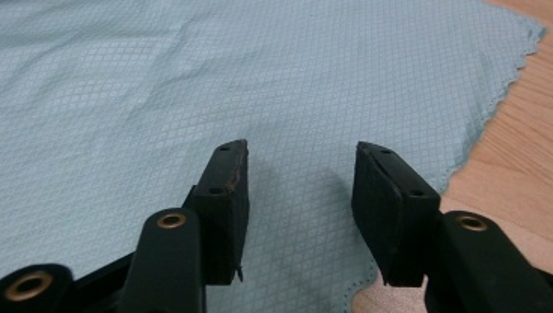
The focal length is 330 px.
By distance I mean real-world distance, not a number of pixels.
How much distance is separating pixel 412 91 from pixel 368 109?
23 mm

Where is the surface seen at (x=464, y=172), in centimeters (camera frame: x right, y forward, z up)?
(6.9, 12.0, -0.6)

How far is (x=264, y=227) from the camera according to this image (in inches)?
4.19

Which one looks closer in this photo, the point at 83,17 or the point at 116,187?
the point at 116,187

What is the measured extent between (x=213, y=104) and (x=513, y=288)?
10.9cm

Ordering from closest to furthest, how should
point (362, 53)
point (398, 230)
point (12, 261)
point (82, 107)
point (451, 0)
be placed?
1. point (398, 230)
2. point (12, 261)
3. point (82, 107)
4. point (362, 53)
5. point (451, 0)

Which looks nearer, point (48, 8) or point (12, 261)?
point (12, 261)

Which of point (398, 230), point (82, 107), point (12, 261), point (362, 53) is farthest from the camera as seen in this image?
point (362, 53)

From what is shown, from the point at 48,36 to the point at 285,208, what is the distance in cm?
13.5

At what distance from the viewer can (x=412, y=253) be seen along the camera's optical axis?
0.233ft

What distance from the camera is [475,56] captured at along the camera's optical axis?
0.151m

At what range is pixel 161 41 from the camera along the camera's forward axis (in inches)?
5.86

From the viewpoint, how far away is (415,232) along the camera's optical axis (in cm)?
6.9

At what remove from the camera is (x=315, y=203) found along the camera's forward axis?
0.365ft

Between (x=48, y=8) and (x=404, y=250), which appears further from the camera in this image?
(x=48, y=8)

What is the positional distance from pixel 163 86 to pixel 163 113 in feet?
0.047

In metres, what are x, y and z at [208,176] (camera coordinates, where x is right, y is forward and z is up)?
(-0.016, 0.077, -0.005)

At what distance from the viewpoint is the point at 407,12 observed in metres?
0.166

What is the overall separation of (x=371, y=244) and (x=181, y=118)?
8.3 centimetres

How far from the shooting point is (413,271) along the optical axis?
0.236 feet

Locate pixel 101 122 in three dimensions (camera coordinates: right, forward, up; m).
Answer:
(-0.067, 0.125, 0.013)

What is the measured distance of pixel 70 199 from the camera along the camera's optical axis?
0.359 ft
